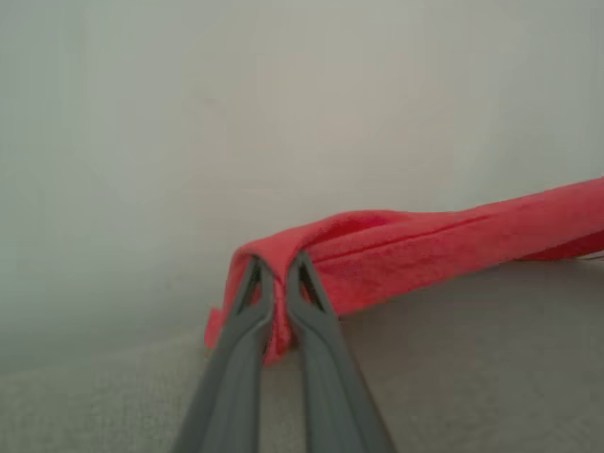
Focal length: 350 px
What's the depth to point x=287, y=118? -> It's 14.1 in away.
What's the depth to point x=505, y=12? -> It's 15.2 in away.
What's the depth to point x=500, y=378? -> It's 8.8 in away.
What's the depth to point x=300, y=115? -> It's 14.2 in away.
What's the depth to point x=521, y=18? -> It's 15.7 in away.
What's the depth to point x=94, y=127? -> It's 11.4 in away.
